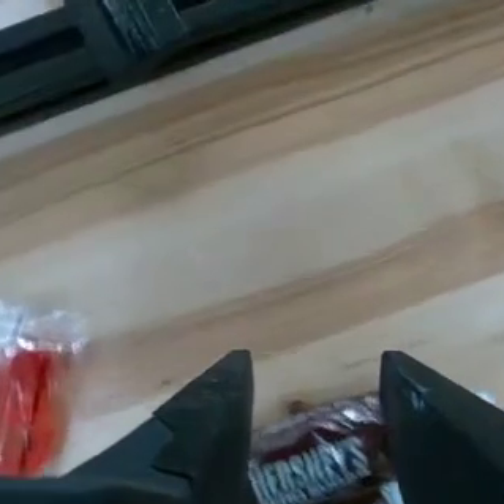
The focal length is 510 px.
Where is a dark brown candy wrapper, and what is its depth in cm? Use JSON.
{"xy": [319, 460], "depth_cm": 15.3}
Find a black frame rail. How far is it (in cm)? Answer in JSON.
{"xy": [94, 48], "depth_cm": 13.8}
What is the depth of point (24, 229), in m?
0.165
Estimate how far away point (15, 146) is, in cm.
16.5
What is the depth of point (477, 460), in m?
0.066
